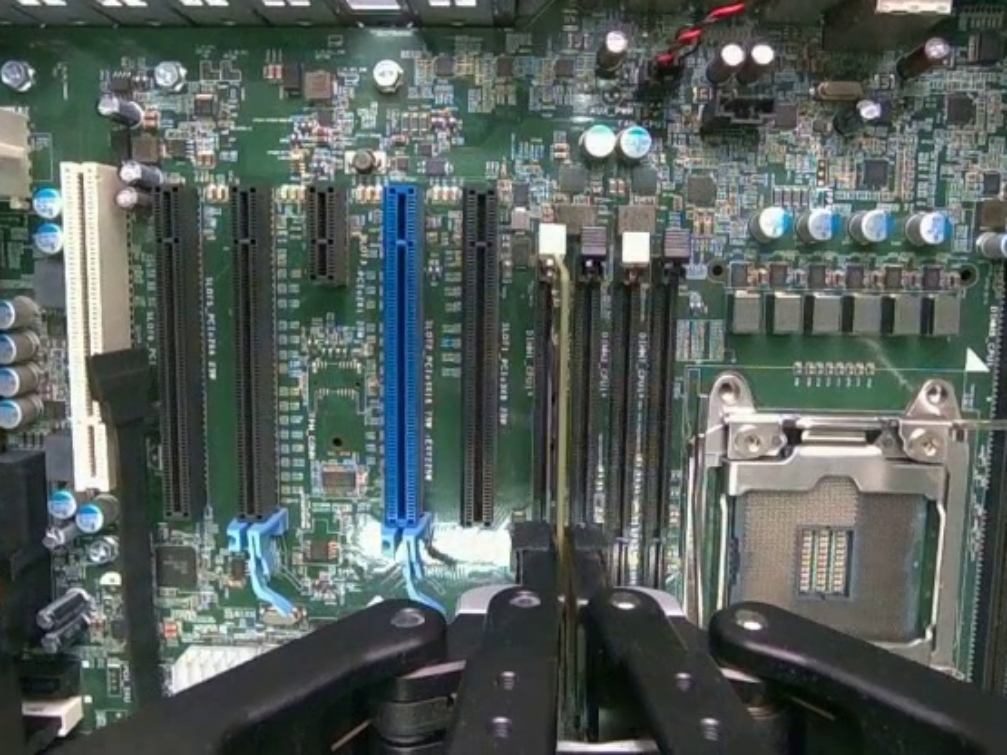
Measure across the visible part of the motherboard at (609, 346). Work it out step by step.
Actual size ≈ 27.1 cm
Endpoints: (14, 379), (1000, 326)
Apparent size = sqrt((1000 - 14)^2 + (379 - 326)^2) = 987 px
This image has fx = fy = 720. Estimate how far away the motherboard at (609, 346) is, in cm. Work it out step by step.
Depth = focal length * actual size / apparent size = 720 * 27.1 / 987 = 19.8 cm
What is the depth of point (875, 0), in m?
0.16
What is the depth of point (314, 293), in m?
0.20
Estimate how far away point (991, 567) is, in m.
0.20
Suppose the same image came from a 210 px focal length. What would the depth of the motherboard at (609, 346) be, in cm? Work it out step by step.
Depth = focal length * actual size / apparent size = 210 * 27.1 / 987 = 5.8 cm
